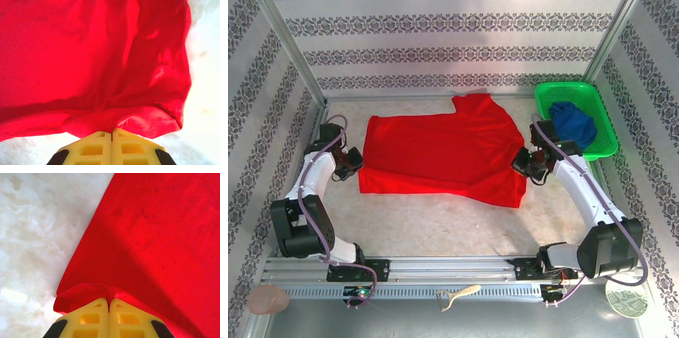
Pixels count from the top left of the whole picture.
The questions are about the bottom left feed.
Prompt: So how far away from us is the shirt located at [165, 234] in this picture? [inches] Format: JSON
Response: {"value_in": 8.2}

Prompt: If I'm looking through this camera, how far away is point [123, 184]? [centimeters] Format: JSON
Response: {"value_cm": 17.4}

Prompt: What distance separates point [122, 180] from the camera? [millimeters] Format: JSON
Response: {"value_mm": 173}

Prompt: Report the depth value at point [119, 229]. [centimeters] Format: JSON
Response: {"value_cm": 18.5}

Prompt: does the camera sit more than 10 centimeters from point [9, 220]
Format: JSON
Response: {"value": true}

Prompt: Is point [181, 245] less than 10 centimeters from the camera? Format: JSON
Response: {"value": false}

